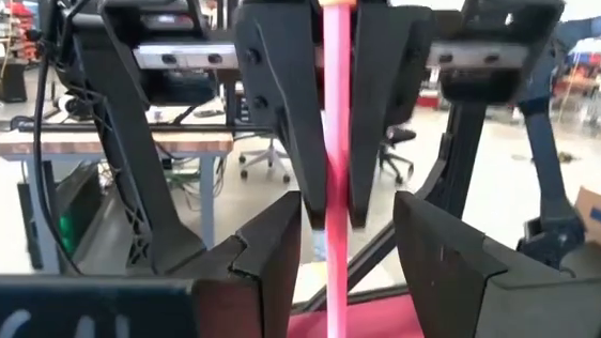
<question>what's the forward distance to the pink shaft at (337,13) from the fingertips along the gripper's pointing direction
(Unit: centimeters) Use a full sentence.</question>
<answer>Depth-wise, along the approach, the pink shaft at (337,13) lies in front of the fingers by 3.1 cm.</answer>
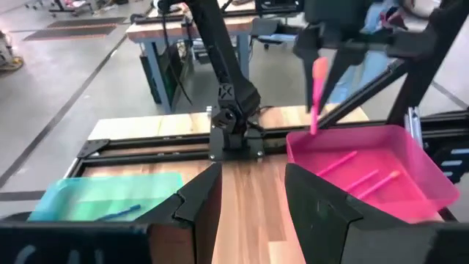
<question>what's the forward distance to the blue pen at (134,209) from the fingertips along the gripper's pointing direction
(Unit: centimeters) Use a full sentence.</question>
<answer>Depth-wise, along the approach, the blue pen at (134,209) lies in front of the fingers by 29.3 cm.</answer>
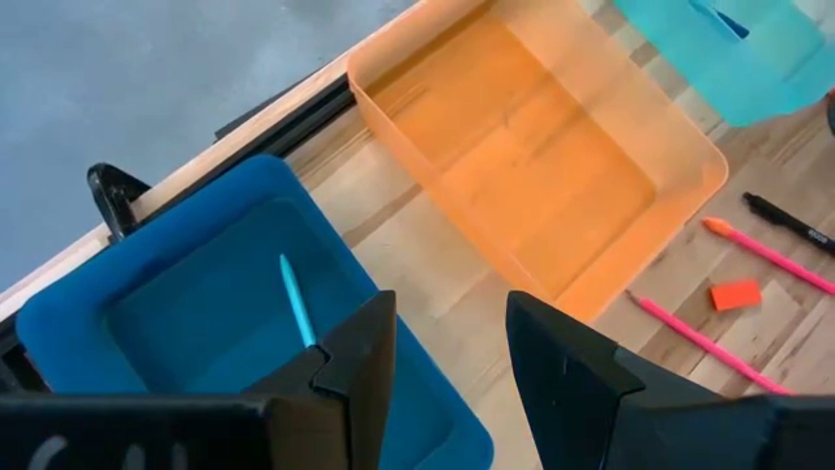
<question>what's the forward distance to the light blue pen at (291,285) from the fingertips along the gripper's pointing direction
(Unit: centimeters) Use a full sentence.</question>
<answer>Depth-wise, along the approach, the light blue pen at (291,285) lies in front of the fingers by 20.0 cm.</answer>
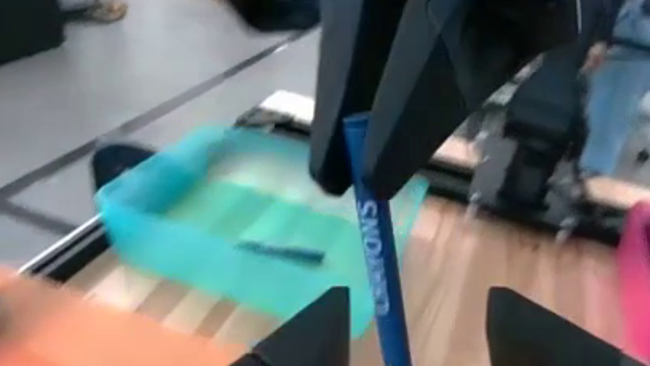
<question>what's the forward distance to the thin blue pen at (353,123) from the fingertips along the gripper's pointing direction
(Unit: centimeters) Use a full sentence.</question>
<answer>Depth-wise, along the approach, the thin blue pen at (353,123) lies in front of the fingers by 2.7 cm.</answer>
